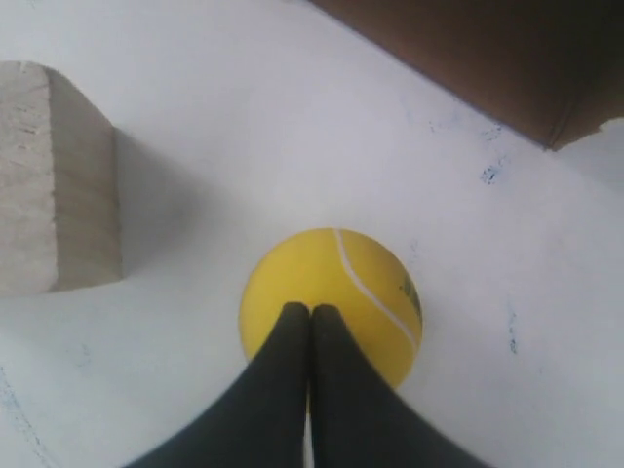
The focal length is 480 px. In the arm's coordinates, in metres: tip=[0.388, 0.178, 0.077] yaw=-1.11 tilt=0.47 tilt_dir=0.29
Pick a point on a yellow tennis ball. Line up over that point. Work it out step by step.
Yellow tennis ball: at (341, 268)
Where the gripper would land: (291, 313)
Offset right in the picture ≈ 0.009 m
Offset up in the picture ≈ 0.018 m
Picture right, in the arm's axes = (cos(yaw), sin(yaw)) = (cos(-1.11), sin(-1.11)) = (0.445, -0.896)
Picture up, in the arm's axes = (-sin(yaw), cos(yaw)) = (0.896, 0.445)
Move = offset right * picture right + offset up * picture up = 0.009 * (0.445, -0.896) + 0.018 * (0.896, 0.445) = (0.020, 0.000) m
Target = tip + move = (0.388, 0.178) + (0.020, 0.000) = (0.408, 0.178) m
Distance to move = sqrt(0.020^2 + 0.000^2) = 0.02000 m
Lined up already (within 0.02 m)? 0.02000 >= 0.02, so no
